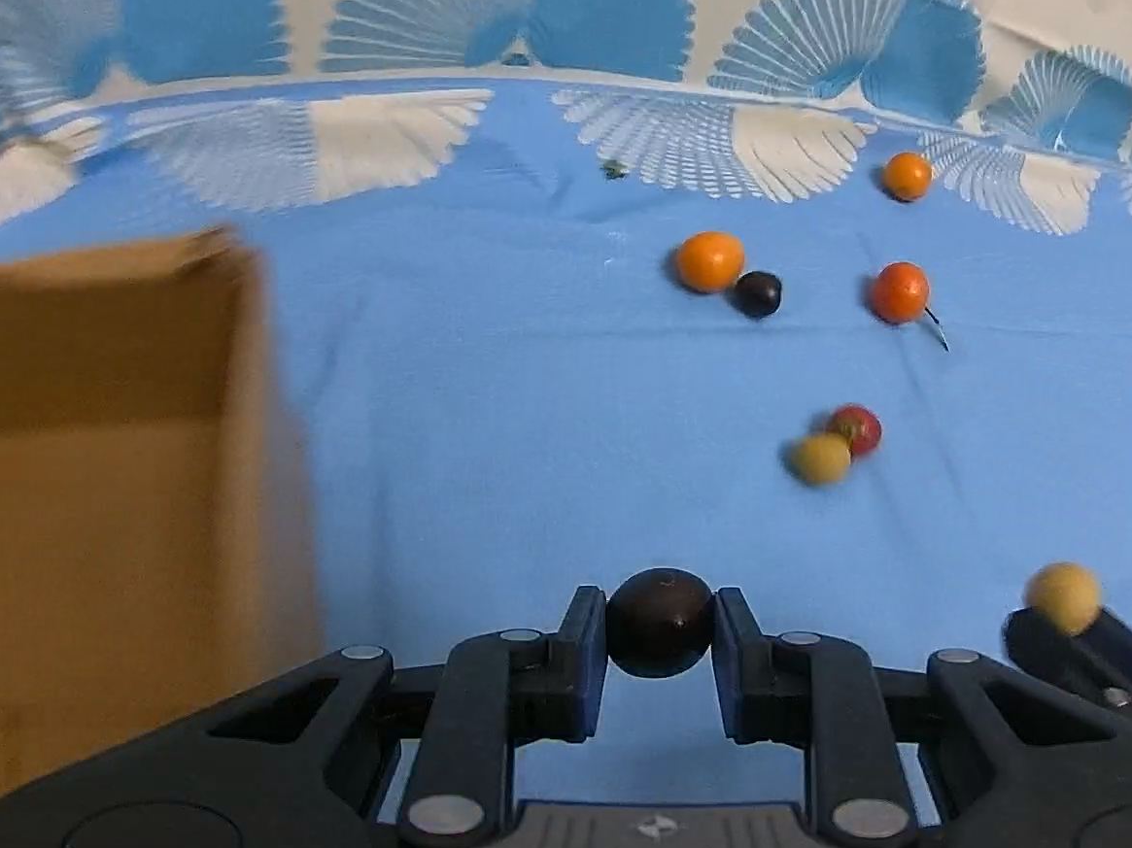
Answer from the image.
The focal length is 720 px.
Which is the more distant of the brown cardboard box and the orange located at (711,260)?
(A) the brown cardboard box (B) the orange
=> (B) the orange
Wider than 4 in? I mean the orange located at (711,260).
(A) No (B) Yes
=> (A) No
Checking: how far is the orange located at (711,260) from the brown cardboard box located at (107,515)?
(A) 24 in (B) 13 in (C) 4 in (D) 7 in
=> (B) 13 in
